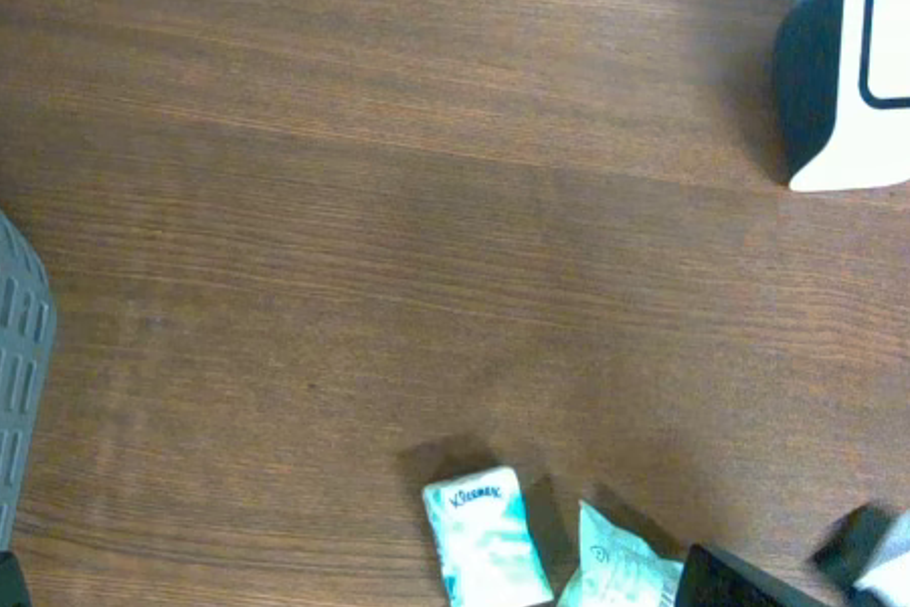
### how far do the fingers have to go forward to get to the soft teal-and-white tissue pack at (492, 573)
19.4 cm

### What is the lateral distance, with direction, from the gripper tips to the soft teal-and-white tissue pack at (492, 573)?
7.2 cm right

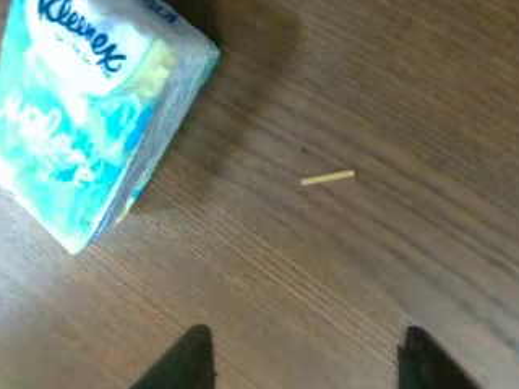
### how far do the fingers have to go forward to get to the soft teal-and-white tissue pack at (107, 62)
4.7 cm

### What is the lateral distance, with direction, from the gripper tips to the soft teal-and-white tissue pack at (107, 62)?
4.5 cm left

